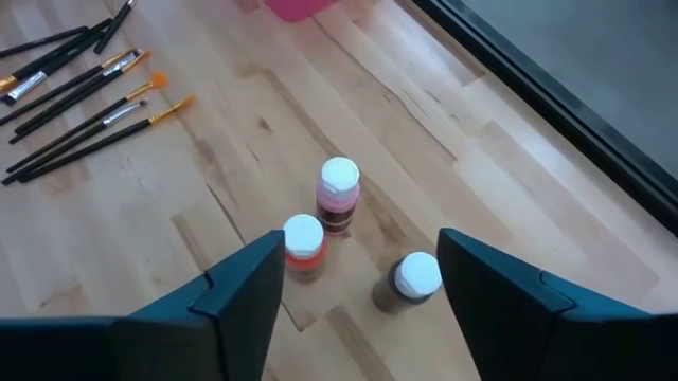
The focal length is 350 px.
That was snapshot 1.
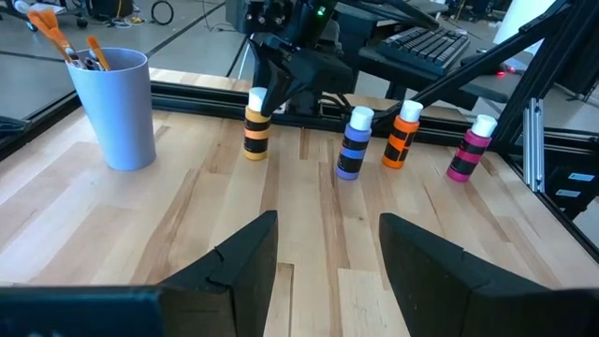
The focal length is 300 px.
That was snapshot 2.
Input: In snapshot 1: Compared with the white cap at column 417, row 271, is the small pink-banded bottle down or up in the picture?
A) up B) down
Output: A) up
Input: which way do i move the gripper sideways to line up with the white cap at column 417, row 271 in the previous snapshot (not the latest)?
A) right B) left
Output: A) right
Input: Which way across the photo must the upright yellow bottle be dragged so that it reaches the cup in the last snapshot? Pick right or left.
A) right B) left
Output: B) left
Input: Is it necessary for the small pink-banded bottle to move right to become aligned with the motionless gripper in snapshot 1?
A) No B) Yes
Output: B) Yes
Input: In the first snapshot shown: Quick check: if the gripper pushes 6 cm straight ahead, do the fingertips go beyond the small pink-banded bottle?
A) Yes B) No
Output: B) No
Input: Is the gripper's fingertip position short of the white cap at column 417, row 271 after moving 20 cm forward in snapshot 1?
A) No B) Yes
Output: A) No
